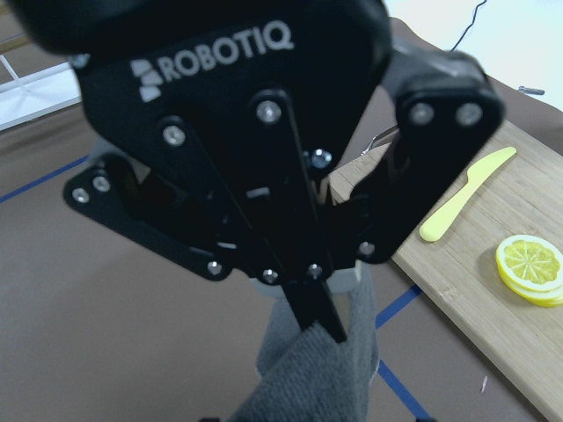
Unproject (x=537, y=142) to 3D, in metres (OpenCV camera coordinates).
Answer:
(0.303, -0.080, 0.482)

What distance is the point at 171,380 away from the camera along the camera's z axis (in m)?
0.37

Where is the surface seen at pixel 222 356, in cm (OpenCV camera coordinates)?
(-5.6, 13.6, 37.7)

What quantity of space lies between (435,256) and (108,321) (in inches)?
13.11

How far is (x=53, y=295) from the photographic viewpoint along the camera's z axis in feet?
1.41

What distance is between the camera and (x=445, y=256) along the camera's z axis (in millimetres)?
403

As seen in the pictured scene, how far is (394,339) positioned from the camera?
37.4 cm

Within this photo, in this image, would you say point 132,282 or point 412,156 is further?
point 132,282

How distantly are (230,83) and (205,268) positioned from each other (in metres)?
0.07

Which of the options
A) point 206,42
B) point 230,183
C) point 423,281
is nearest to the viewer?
point 206,42

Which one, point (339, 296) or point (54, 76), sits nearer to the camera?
point (339, 296)

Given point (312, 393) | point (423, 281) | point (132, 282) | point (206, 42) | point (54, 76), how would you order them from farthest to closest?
point (54, 76) > point (132, 282) > point (423, 281) > point (312, 393) > point (206, 42)

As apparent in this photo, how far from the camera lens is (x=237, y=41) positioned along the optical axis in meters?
0.09

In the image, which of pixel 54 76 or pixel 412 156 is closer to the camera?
pixel 412 156

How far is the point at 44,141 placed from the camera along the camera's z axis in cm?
58.0

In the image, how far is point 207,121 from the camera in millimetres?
104

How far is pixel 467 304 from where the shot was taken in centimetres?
37.3

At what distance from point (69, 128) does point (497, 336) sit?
596 mm

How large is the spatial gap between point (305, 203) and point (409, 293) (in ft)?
1.02

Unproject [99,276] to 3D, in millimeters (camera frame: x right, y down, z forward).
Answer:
(-197, 72, 439)

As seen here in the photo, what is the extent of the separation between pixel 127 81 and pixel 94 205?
47 millimetres

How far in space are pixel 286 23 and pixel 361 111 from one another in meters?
0.03

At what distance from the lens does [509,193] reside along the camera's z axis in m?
0.44
